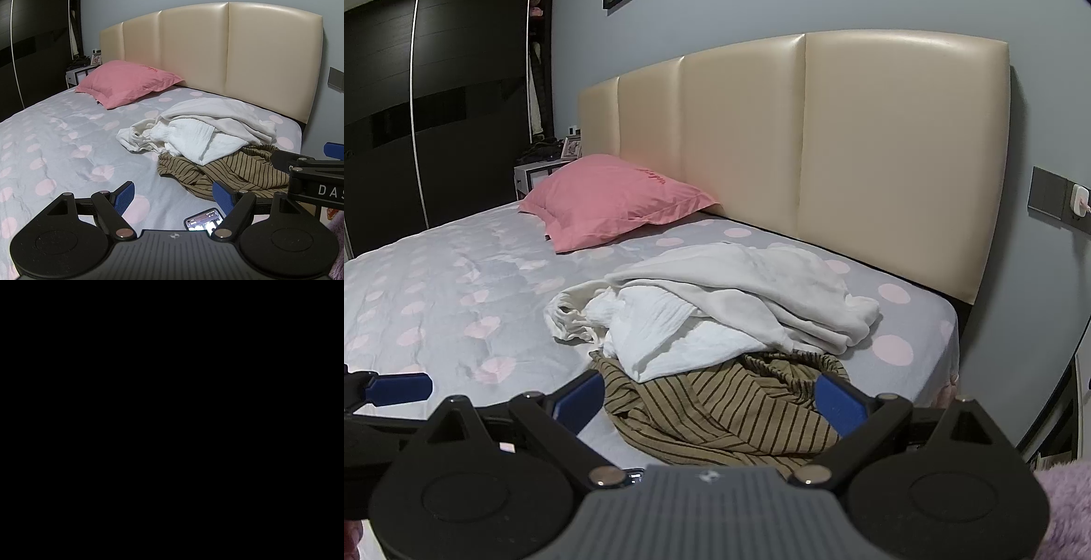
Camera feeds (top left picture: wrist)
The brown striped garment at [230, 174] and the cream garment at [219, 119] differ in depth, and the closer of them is the brown striped garment.
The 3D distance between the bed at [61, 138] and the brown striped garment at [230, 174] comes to 62.0 cm.
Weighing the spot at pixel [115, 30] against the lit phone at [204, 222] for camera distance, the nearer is the lit phone at [204, 222].
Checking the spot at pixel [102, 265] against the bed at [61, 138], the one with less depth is the spot at pixel [102, 265].
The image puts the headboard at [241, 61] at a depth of 70.0 cm.
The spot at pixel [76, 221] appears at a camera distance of 6.1 cm.
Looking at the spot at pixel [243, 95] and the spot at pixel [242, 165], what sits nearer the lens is the spot at pixel [242, 165].
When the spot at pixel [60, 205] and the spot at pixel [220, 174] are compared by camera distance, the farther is the spot at pixel [220, 174].
